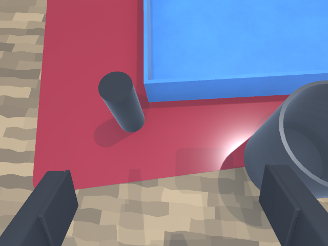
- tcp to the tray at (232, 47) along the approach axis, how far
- around 23 cm
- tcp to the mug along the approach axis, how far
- around 14 cm
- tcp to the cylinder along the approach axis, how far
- around 10 cm
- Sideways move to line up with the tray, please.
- right by 9 cm
